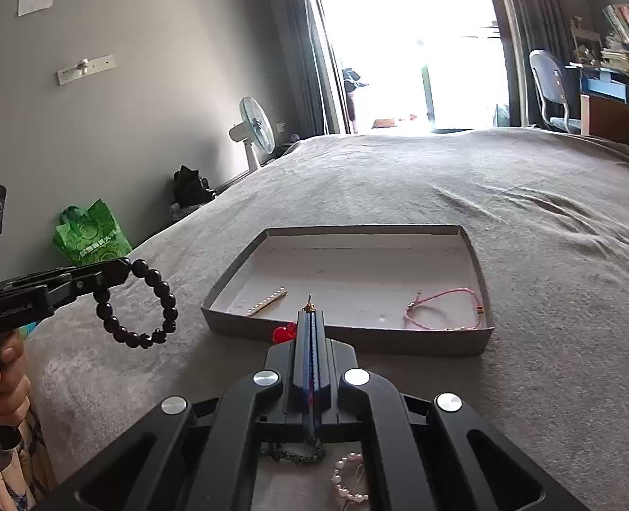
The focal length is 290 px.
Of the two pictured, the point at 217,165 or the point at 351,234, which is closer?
the point at 351,234

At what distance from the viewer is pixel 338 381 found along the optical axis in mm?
82

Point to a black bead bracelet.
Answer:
(138, 307)

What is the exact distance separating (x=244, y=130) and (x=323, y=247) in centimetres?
166.4

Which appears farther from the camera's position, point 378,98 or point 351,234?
point 378,98

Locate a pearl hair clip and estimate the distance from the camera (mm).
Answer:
(351, 480), 159 mm

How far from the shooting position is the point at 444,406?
0.065 m

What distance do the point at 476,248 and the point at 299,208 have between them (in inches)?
13.87

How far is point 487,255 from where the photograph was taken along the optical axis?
0.346m

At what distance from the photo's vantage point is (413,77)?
2298mm

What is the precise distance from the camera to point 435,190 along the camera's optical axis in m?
0.550

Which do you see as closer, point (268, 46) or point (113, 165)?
point (113, 165)

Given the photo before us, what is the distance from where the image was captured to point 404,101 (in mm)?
2514

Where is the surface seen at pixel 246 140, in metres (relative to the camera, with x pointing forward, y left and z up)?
(1.864, 0.468, 0.795)

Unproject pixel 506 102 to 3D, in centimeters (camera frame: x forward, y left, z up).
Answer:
(185.9, -167.2, 130.5)

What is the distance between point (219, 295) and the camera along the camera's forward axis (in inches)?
13.22

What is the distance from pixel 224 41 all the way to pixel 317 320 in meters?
2.344

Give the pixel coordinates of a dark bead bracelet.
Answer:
(299,456)

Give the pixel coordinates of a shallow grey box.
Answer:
(349,335)

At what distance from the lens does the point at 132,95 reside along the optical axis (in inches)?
47.18

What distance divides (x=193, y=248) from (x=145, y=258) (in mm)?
112

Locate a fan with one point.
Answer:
[256, 132]

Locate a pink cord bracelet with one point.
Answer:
(446,309)
